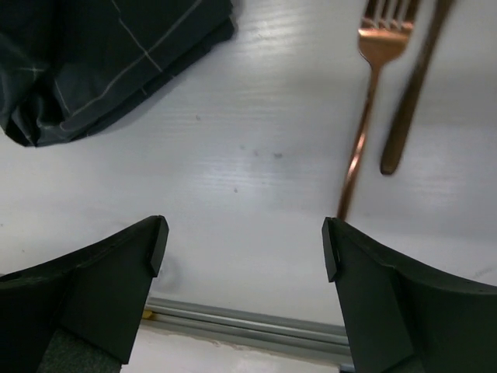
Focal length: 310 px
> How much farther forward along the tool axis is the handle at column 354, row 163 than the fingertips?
60 mm
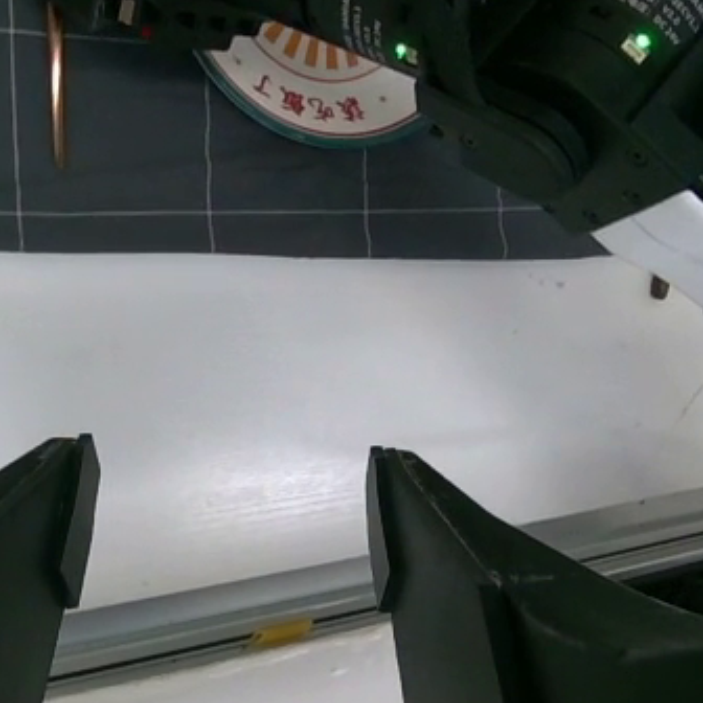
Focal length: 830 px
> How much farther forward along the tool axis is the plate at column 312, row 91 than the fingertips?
319 mm
